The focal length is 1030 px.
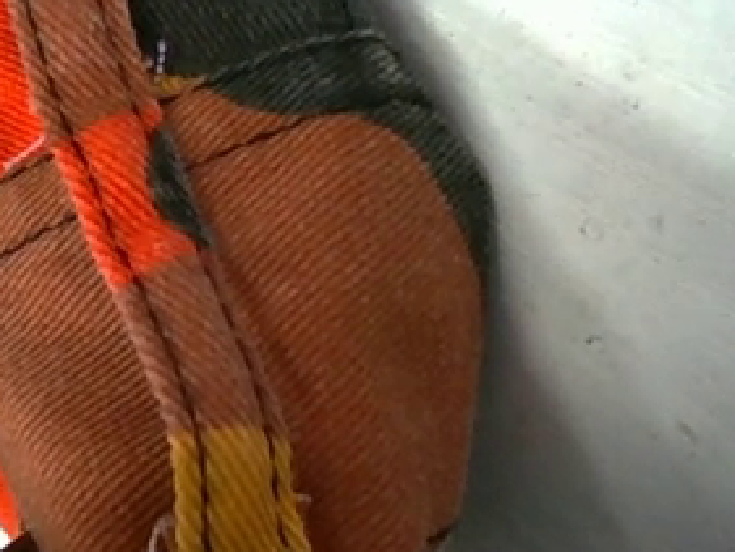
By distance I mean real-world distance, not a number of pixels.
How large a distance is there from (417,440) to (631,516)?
2.3 cm

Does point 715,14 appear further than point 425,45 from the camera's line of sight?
No

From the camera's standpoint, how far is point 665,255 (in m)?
0.082

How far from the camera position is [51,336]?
0.078 meters

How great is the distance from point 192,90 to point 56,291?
0.065 feet

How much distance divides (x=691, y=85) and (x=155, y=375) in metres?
0.043

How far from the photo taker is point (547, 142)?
0.285 ft

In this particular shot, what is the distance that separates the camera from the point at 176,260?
0.078m

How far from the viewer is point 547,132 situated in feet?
0.284

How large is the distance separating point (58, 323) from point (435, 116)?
0.036m

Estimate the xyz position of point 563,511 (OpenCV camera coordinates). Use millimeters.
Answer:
(19, 23, 101)

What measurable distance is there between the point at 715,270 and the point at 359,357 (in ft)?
0.088

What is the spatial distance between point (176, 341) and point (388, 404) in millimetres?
18

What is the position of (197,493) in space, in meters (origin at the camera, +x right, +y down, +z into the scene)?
(-0.013, 0.016, 0.074)

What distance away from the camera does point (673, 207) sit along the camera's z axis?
0.263 feet

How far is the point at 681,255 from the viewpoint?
0.081 meters

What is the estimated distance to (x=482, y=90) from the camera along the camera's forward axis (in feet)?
0.296

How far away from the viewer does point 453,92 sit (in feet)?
0.304

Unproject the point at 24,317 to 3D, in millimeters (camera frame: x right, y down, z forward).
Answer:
(-27, 3, 78)
